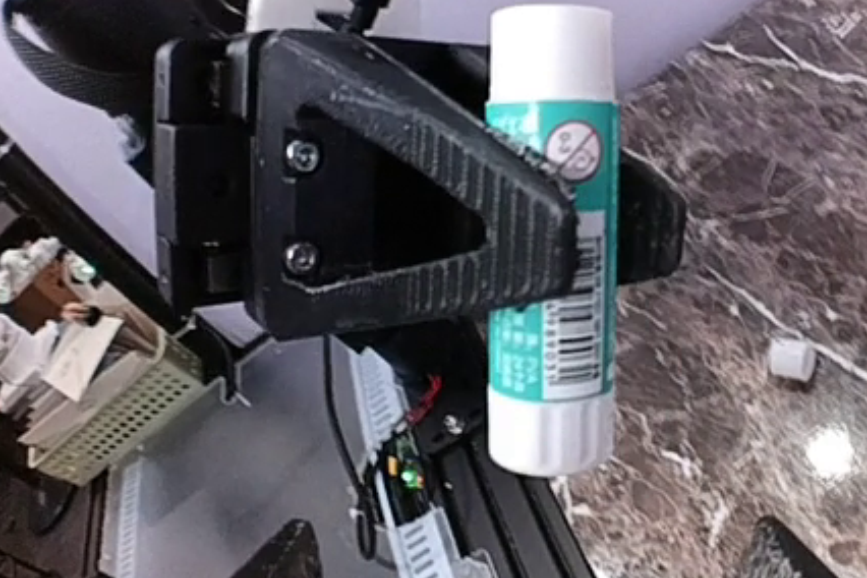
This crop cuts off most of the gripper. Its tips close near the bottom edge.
Operator: what in-plane offset gets the end effector aligned with the teal-and-white glue stick in the wrist cam view
Robot: The horizontal and vertical correction to target the teal-and-white glue stick is 0 centimeters right and 5 centimeters up.
Operator: What is the forward (approach-axis) distance from the jaw tips to the teal-and-white glue stick?
Robot: The axial distance from the jaws to the teal-and-white glue stick is 5 centimeters.
Operator: Along the tool's pointing axis, how far past the tip is the small white cap at (550, 49)?
Robot: The gripper's remaining advance to be level with the small white cap at (550, 49) is 5 centimeters.
Operator: Up or down relative to the camera picture to get the arm pointing at the small white cap at (550, 49)?
Robot: Seen from the hand camera, aiming at the small white cap at (550, 49) calls for a shift up.
